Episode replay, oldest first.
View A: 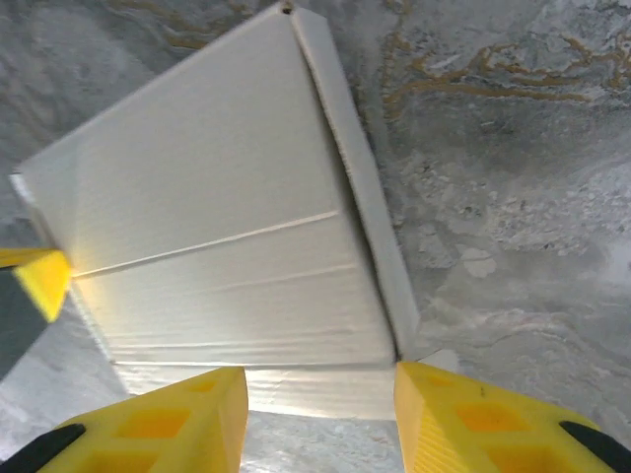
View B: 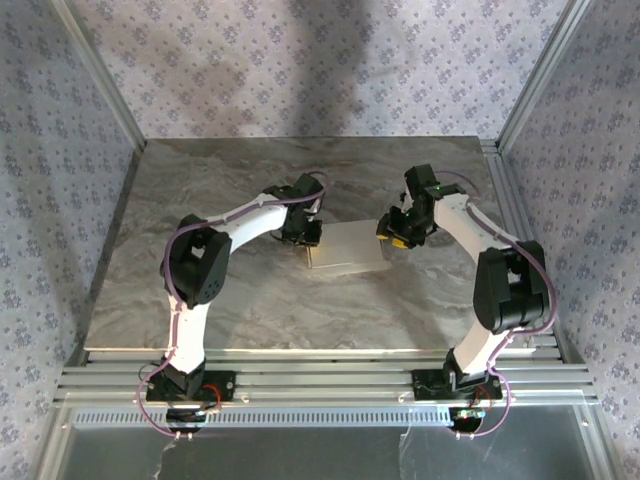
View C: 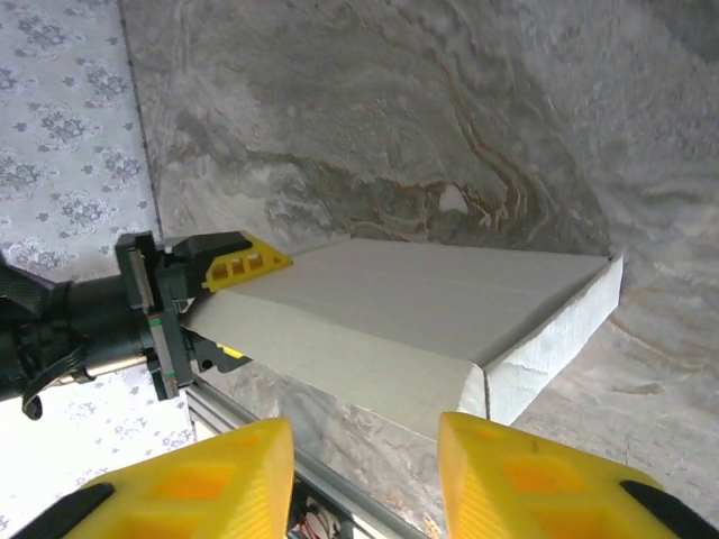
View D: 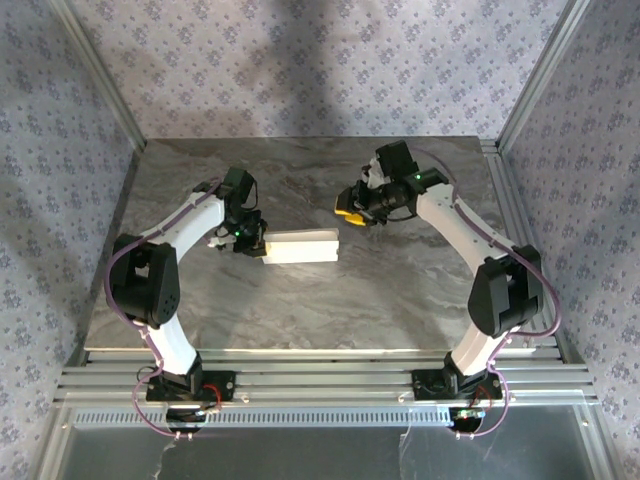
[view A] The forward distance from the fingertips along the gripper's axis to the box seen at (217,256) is 8.0 centimetres.
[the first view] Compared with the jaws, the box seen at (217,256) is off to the left.
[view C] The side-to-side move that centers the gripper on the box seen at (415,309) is 2.2 centimetres to the right.
